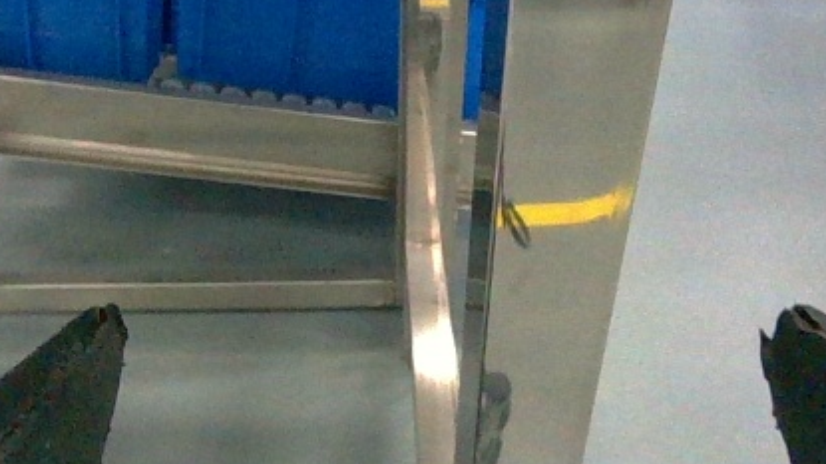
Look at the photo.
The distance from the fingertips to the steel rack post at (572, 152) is 0.124 m.
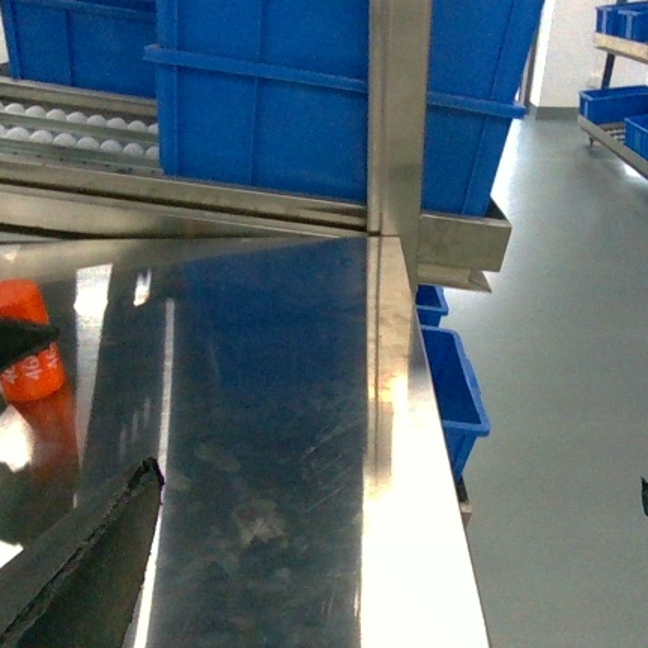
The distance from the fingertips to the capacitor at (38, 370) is 0.428 m.
